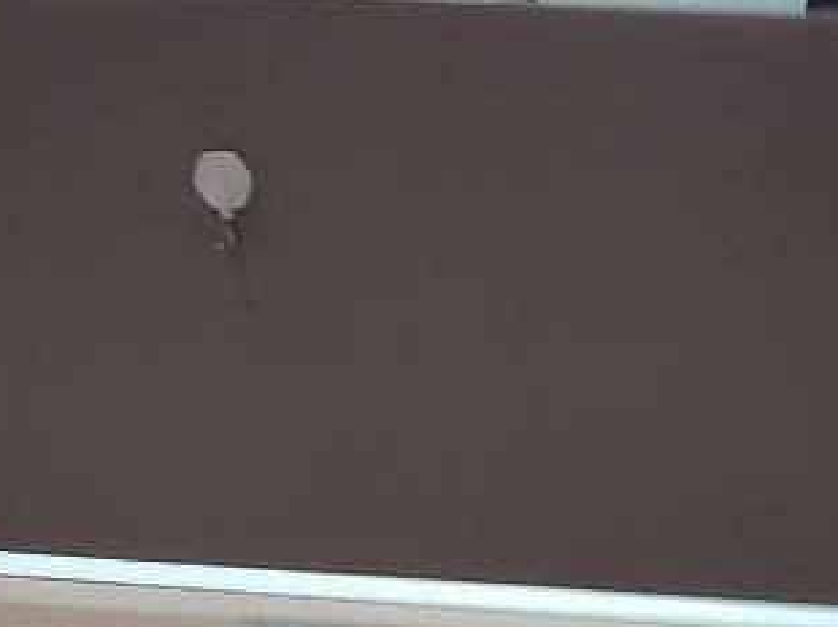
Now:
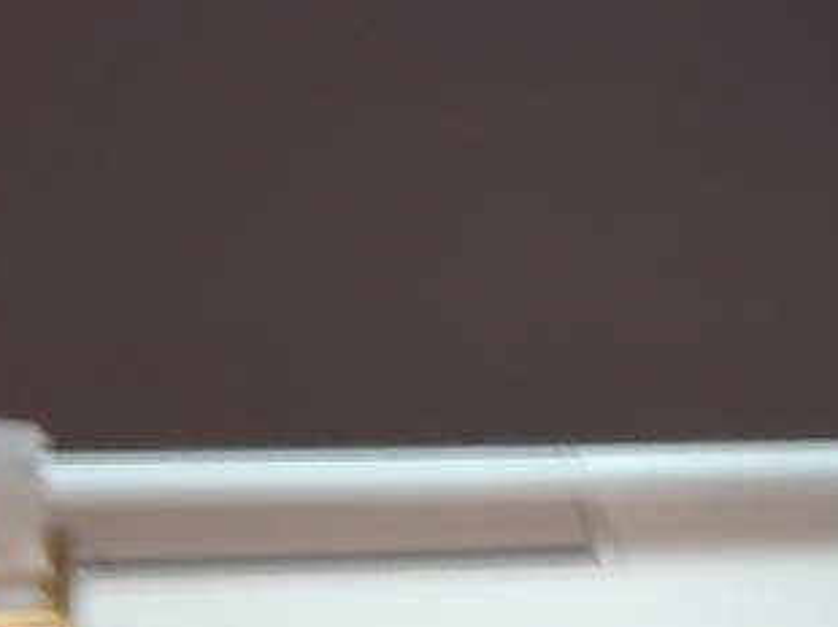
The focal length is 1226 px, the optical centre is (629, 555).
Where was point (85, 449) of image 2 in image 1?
[416, 578]
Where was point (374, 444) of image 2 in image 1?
[687, 593]
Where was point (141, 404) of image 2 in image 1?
[471, 540]
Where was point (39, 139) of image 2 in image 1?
[399, 296]
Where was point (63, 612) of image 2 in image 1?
out of view
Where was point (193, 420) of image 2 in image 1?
[516, 558]
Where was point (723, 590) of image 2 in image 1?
out of view
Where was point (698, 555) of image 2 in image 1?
out of view
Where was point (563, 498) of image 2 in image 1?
out of view
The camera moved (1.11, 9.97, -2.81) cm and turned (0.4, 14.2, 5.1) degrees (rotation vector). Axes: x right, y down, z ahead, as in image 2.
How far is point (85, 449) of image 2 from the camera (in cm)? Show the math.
Same point in image 1: (416, 578)
Lens distortion: small
Without the rotation = (416, 578) rotated by (-0.4, -14.2, -5.1) degrees = (86, 623)
Shift in y = 623 - 449 = 174 px
Pixels from centre = 623 - 555 = 68 px
Depth = (focal length * move down - pixels from centre * move ahead) / shift = (1226 * 9.97 - 68 * (-2.81)) / 174 = (12223.22 - (-191.08)) / 174 = 12414.3 / 174 = 71.3 cm
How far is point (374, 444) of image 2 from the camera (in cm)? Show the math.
Same point in image 1: (687, 593)
Lens distortion: small
Without the rotation = (687, 593) rotated by (-0.4, -14.2, -5.1) degrees = (384, 611)
Shift in y = 611 - 444 = 167 px
Pixels from centre = 611 - 555 = 56 px
Depth = (focal length * move down - pixels from centre * move ahead) / shift = (1226 * 9.97 - 56 * (-2.81)) / 167 = (12223.22 - (-157.36)) / 167 = 12380.58 / 167 = 74.1 cm
